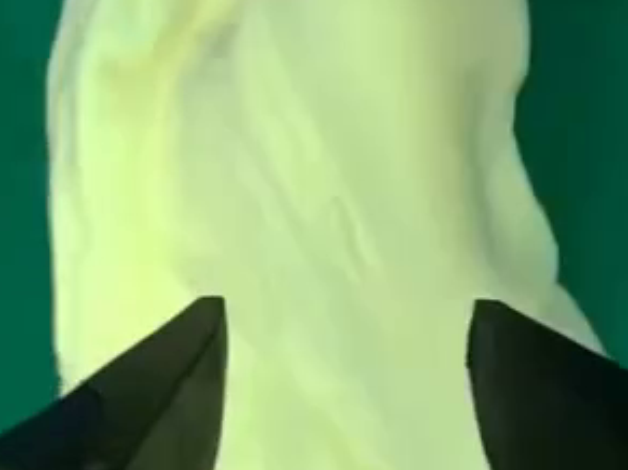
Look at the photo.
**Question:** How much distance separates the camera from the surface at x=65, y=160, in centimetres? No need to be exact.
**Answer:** Somewhere near 23 cm.

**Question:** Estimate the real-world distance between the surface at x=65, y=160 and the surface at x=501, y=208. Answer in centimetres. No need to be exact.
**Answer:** It comes to 14 cm.

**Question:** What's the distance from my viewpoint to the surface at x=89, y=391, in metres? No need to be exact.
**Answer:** Roughly 0.07 m.

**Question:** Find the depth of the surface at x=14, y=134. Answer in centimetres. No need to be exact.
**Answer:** Close to 28 cm.

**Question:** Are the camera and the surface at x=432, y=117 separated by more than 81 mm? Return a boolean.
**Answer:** True

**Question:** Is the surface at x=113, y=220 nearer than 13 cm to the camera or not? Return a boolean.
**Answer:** False

